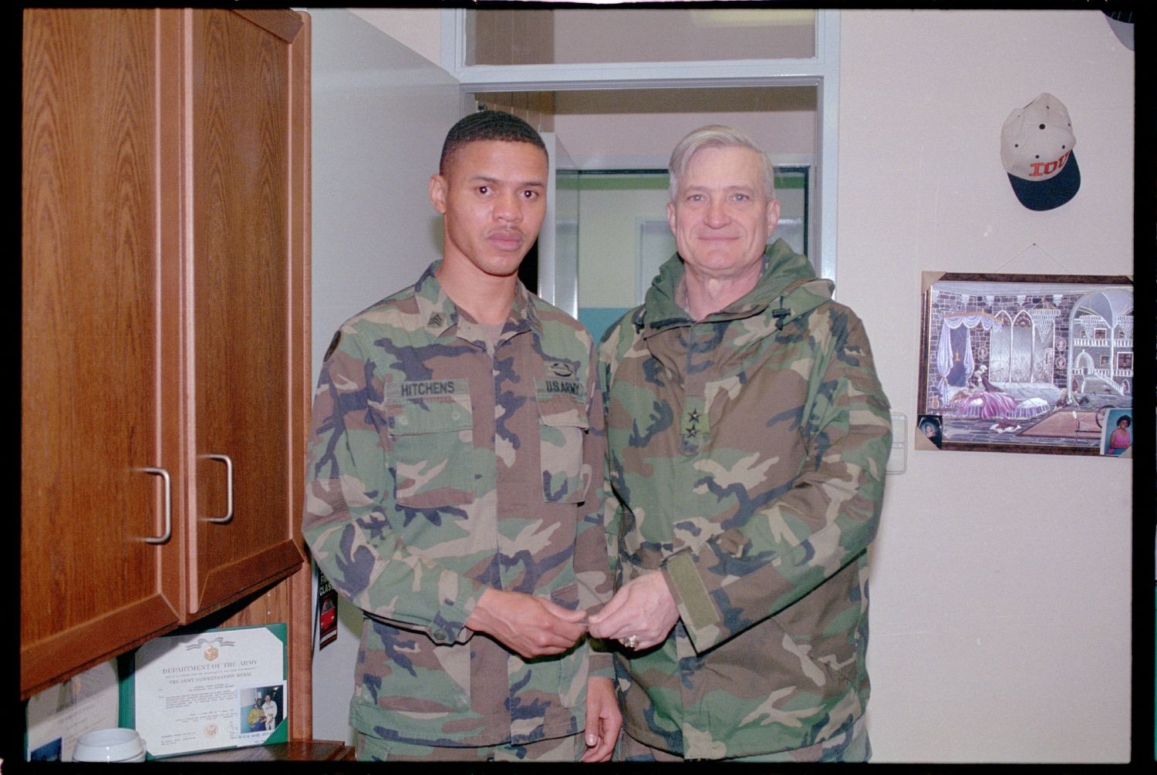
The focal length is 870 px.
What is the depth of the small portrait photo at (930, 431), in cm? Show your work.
Edge pixels: (937, 415), (937, 449)
Real span: about 9.4 cm
Span in pixels = 449 - 415 = 34 px
Distance = focal length * real span / span in pixels = 870 * 9.4 / 34 = 240.5 cm
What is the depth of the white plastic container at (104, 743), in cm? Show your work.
Edge pixels: (74, 746), (145, 746)
Real span: about 11.3 cm
Span in pixels = 145 - 74 = 71 px
Distance = focal length * real span / span in pixels = 870 * 11.3 / 71 = 138.5 cm
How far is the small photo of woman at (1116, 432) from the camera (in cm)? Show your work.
Edge pixels: (1117, 408), (1115, 456)
Real span: about 13.0 cm
Span in pixels = sqrt((1117 - 1115)^2 + (456 - 408)^2) = 48 px
Distance = focal length * real span / span in pixels = 870 * 13.0 / 48 = 235.6 cm
